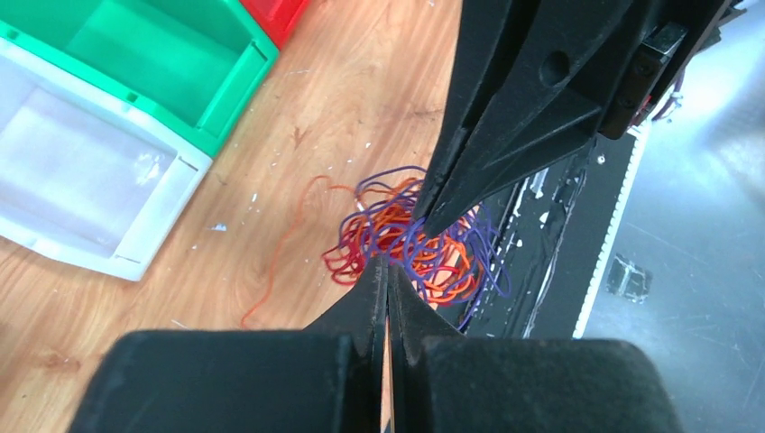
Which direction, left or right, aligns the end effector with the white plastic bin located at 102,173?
Looks like left.

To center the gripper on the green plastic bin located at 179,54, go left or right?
For the green plastic bin located at 179,54, it's left.

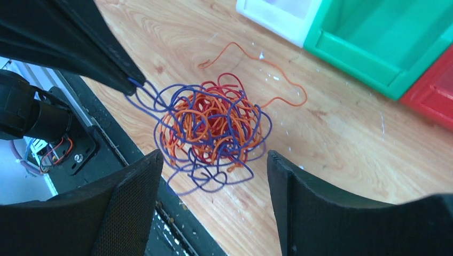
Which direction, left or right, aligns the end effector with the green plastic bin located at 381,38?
Looks like right.

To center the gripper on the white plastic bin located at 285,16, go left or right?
For the white plastic bin located at 285,16, it's right.

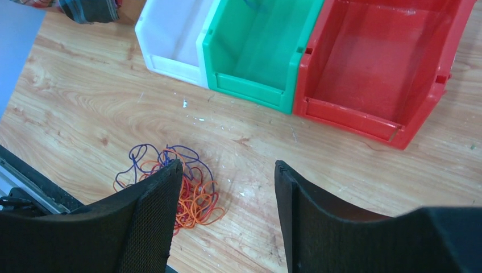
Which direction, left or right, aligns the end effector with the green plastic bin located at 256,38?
Looks like right.

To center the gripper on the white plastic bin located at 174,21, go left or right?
For the white plastic bin located at 174,21, it's left.

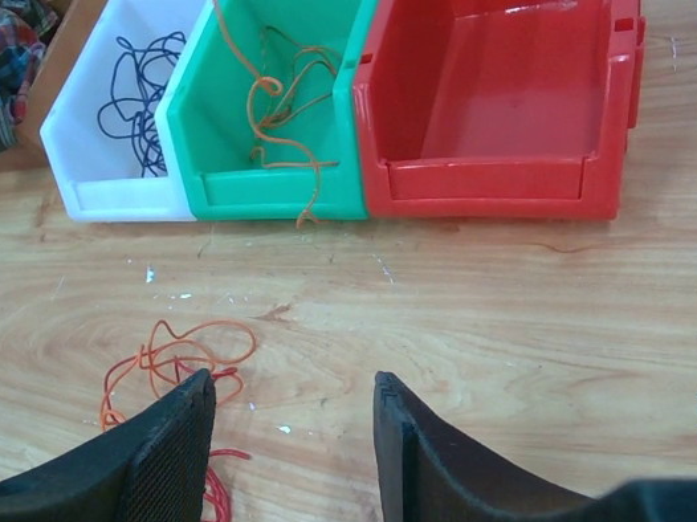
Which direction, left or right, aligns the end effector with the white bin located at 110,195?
Looks like left.

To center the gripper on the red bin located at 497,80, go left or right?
For the red bin located at 497,80, it's right.

